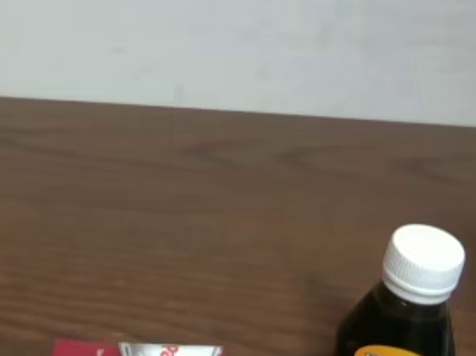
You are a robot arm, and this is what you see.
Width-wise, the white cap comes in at 30 millimetres.
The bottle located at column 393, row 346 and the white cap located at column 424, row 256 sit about 45 millimetres from each other.
